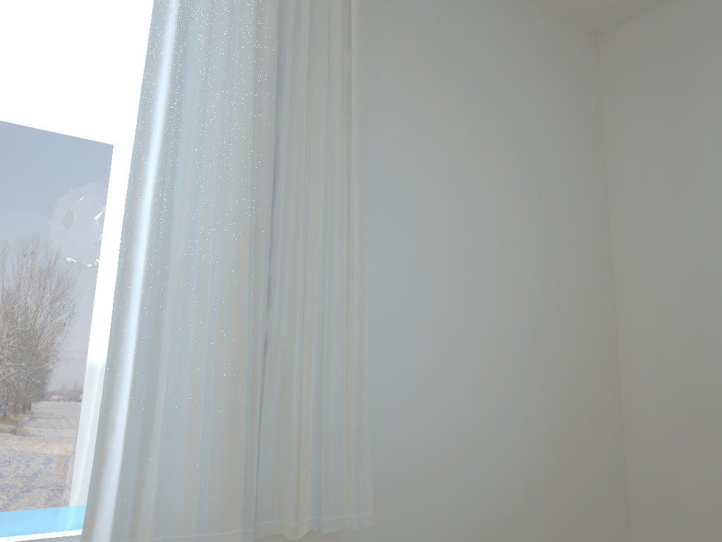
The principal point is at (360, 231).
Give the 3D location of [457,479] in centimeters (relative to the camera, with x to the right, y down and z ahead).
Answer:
(33, 84, 212)

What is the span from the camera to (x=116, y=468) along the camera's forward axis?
1.46 m

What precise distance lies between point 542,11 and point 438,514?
85.7 inches

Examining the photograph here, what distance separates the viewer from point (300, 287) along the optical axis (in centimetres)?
182

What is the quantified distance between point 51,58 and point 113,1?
27 centimetres

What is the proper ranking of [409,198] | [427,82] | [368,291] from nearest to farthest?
[368,291] → [409,198] → [427,82]

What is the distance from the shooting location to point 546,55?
282 centimetres

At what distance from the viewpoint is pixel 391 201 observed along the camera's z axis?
217 centimetres

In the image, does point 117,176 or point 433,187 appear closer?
point 117,176

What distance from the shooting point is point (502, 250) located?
96.0 inches

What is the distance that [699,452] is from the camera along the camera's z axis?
2.38m

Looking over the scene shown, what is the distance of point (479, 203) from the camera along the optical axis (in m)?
2.41

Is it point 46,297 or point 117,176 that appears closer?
point 46,297

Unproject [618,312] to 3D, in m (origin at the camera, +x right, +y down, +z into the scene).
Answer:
(1.14, 0.36, 2.76)

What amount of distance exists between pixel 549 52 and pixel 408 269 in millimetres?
1354

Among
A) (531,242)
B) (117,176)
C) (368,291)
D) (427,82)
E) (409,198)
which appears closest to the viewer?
(117,176)

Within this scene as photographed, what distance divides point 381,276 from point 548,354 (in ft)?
2.78

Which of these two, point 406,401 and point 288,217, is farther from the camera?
point 406,401

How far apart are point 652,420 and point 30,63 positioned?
8.45 feet

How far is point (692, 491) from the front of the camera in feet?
7.83

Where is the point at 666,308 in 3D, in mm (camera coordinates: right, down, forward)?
(1264, 316, 2581)

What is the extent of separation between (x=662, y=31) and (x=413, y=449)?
213cm

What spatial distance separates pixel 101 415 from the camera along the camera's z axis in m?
1.50
